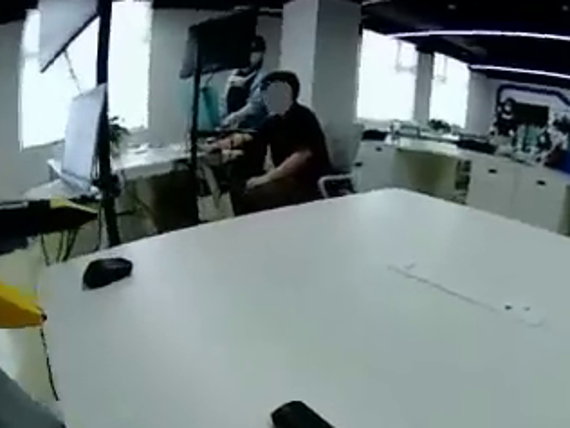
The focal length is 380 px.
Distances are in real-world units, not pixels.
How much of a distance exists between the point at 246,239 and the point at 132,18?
4657mm

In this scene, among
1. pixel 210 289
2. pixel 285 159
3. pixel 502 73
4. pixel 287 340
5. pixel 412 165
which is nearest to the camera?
pixel 287 340

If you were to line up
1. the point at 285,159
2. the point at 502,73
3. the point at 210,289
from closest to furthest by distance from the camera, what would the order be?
the point at 210,289 → the point at 285,159 → the point at 502,73

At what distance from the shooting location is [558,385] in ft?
1.073

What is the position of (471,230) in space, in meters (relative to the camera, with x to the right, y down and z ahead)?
(0.480, 0.031, 0.902)

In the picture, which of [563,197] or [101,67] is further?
[563,197]

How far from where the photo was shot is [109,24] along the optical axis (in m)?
0.879

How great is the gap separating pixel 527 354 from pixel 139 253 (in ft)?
2.463

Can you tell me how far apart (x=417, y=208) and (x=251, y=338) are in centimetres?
78.6

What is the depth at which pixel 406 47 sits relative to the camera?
5.276 meters

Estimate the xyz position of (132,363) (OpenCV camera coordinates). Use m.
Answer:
(-0.199, 0.174, 0.425)

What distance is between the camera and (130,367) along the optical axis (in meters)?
0.418

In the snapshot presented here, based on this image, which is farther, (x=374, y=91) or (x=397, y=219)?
(x=374, y=91)

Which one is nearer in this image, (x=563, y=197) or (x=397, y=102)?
(x=563, y=197)

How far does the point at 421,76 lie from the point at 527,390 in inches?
230.06

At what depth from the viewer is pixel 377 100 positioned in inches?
205.30

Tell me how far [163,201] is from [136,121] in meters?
2.380

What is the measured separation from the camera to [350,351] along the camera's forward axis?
0.438 m

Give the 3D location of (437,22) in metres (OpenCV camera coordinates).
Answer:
(1.842, -2.665, 4.367)

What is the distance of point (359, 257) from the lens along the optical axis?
2.391 feet

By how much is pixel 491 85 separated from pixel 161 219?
5082mm

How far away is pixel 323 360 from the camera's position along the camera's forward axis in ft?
1.389

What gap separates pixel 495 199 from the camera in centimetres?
249.7
